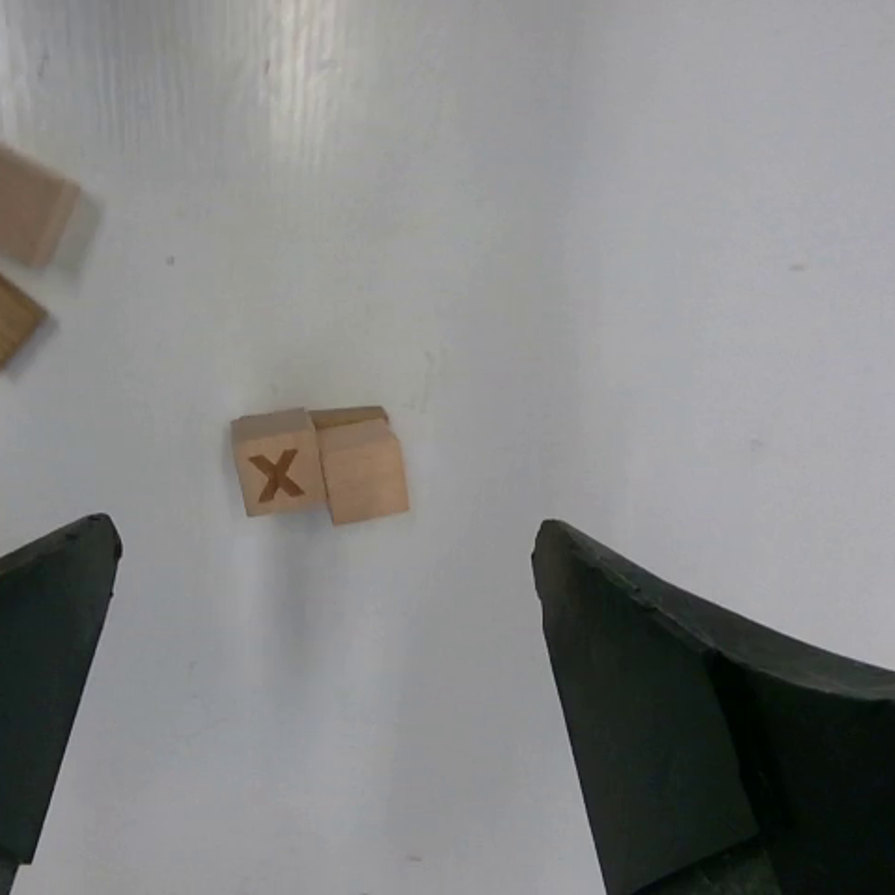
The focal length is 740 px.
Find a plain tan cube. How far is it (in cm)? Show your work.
Pixel: (364, 474)
Endpoints: (355, 423), (371, 517)
Size in the image = √((371 − 355)² + (517 − 423)²) = 95 px
True size ≈ 3.5 cm
Depth = focal length × true size ÷ size in the image = 740 × 3.5 ÷ 95 = 27.3 cm
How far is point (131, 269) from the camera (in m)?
0.27
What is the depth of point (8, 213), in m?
0.24
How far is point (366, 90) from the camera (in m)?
0.27
